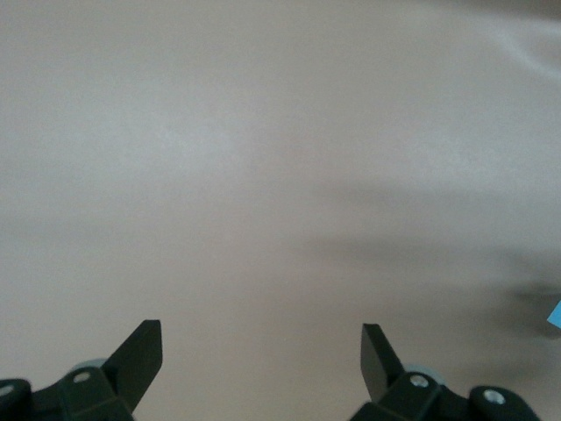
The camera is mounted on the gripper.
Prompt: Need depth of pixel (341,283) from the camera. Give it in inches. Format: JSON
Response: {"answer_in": 23.2}

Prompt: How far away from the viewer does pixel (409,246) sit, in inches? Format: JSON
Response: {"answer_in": 23.0}

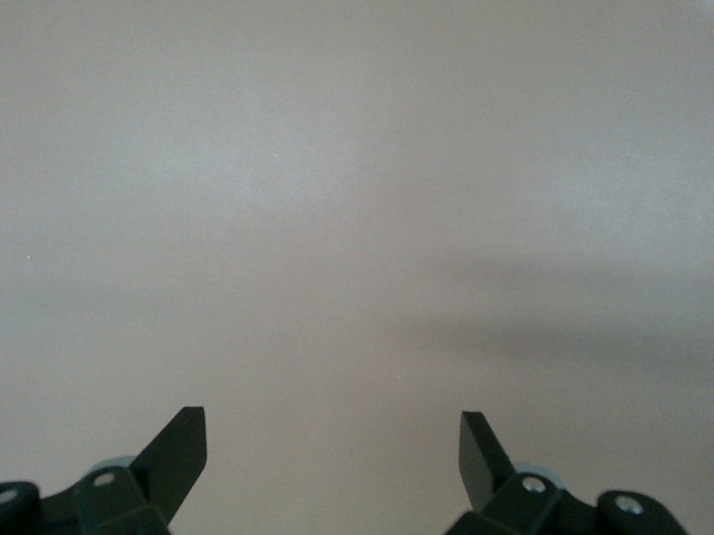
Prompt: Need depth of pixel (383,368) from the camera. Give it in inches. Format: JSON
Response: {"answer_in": 24.0}

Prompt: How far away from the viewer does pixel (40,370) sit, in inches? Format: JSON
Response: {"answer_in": 24.9}

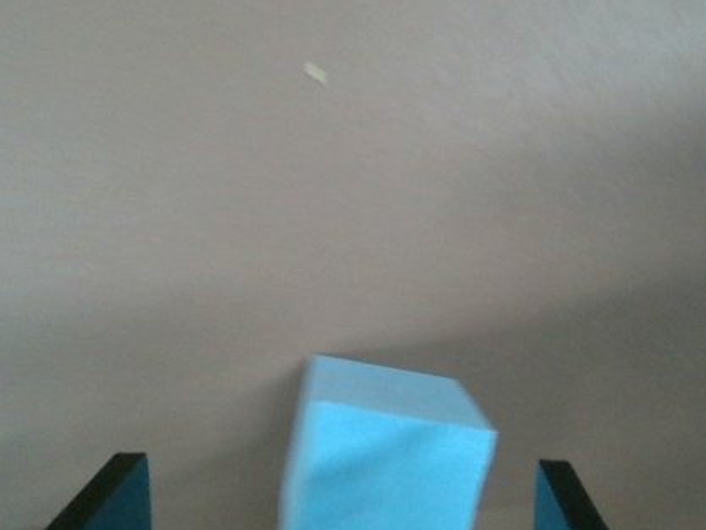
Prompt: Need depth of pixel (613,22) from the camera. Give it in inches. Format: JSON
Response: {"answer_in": 10.0}

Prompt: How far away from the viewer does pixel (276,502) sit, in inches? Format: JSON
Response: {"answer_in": 10.4}

